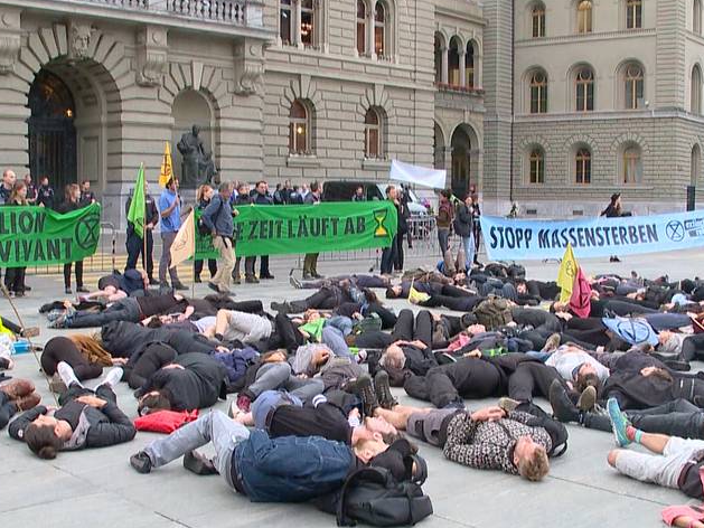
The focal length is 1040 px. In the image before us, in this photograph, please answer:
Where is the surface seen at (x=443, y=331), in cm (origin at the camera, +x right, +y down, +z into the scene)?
(110, 81, 1244)

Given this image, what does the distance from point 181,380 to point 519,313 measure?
216 inches

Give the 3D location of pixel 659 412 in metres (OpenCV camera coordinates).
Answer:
(2.46, 1.19, 8.33)

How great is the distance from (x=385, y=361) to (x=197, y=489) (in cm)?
375

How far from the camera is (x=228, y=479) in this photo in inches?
265

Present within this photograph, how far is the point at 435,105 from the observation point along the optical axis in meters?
59.2

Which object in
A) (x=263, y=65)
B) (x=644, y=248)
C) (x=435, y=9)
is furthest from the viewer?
(x=435, y=9)

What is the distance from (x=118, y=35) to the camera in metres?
33.9

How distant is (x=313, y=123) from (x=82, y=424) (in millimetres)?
36516

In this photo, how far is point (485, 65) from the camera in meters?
62.9

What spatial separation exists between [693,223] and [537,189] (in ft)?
135

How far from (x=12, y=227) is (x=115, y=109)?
17.4m

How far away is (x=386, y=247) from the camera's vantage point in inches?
922

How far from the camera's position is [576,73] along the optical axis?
63546mm

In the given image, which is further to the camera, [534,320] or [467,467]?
[534,320]

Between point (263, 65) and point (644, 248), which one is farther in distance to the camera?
point (263, 65)

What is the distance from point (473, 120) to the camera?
204 ft

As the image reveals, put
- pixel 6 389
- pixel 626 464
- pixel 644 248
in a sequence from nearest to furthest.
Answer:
pixel 626 464 → pixel 6 389 → pixel 644 248

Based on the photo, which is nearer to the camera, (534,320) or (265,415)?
(265,415)

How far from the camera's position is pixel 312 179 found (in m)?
43.1

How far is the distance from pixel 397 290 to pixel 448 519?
11609 mm

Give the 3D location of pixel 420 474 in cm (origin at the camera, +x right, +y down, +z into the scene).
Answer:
(44, 135, 662)

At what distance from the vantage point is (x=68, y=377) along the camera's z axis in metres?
9.54
